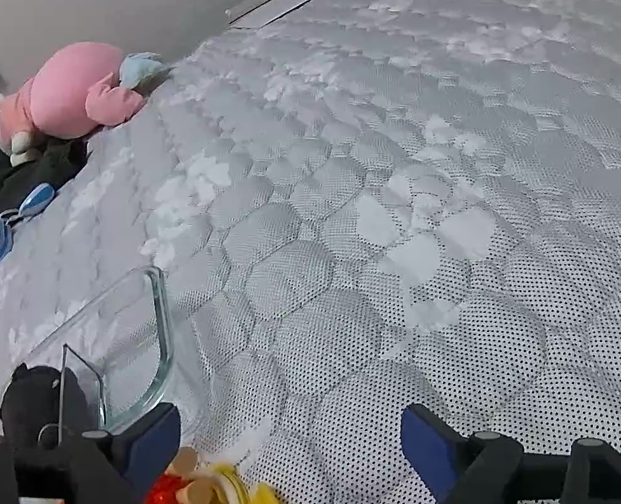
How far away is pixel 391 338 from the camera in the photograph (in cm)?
26.7

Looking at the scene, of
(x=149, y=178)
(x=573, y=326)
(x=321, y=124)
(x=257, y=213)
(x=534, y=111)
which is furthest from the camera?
(x=149, y=178)

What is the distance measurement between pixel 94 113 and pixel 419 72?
739mm

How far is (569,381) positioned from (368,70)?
17.96 inches

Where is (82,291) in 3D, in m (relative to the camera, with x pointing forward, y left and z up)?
(0.482, 0.253, -0.039)

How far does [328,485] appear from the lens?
215 mm

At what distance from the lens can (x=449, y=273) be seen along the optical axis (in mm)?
281

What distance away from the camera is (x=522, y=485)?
8.0 centimetres

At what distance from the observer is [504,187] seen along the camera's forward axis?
310 millimetres

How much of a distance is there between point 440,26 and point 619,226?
43.0cm

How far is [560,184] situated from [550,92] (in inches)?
5.07

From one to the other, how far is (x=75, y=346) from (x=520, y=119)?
450 mm

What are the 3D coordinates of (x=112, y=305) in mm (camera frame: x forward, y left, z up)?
(427, 191, -48)

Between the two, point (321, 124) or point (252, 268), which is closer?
point (252, 268)

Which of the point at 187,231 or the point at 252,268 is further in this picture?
the point at 187,231

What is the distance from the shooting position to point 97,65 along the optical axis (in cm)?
94.9

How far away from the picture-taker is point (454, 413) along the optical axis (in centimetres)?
21.6

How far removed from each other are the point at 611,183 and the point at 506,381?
6.35 inches

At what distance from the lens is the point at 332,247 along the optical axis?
0.345m

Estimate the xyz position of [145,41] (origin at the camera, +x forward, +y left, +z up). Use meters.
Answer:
(1.183, 0.450, 0.604)

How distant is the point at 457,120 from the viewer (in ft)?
1.284

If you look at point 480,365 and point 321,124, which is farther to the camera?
point 321,124

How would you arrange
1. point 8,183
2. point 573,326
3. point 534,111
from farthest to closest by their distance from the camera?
point 8,183 → point 534,111 → point 573,326
